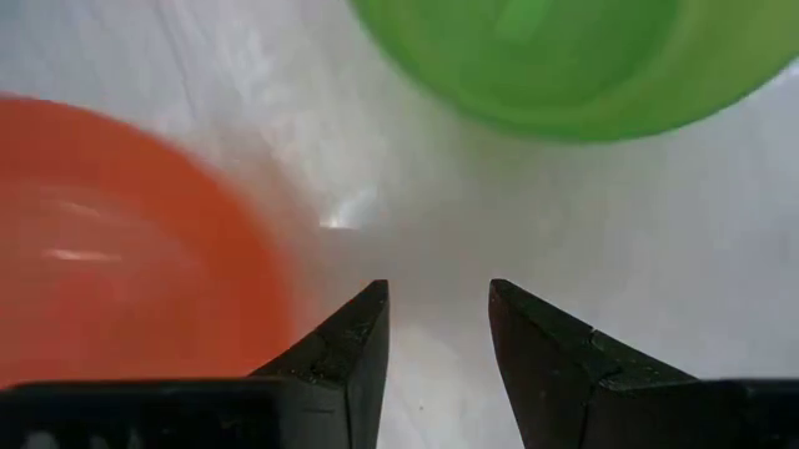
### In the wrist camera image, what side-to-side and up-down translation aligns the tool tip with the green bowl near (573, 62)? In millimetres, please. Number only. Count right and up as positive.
+44, +61

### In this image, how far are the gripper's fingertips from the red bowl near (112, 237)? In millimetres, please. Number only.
118

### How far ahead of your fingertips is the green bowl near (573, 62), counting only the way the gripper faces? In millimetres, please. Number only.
41

